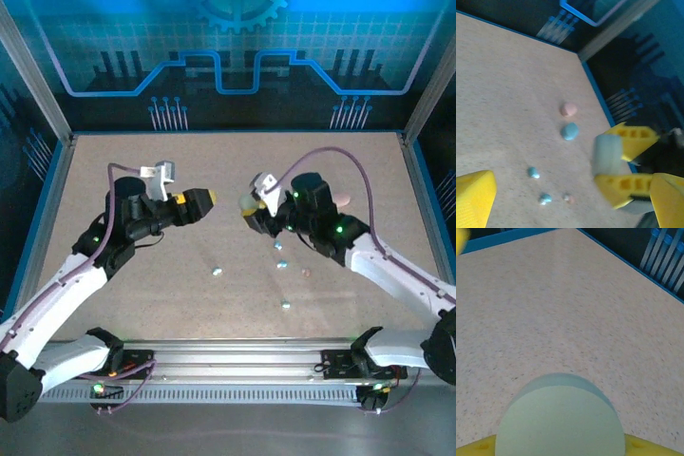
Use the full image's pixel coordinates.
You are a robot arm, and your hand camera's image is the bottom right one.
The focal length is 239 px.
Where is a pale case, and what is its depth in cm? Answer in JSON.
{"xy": [562, 436], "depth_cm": 7.0}
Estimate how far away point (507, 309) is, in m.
0.484
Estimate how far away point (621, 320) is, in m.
0.483
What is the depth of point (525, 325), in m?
0.459
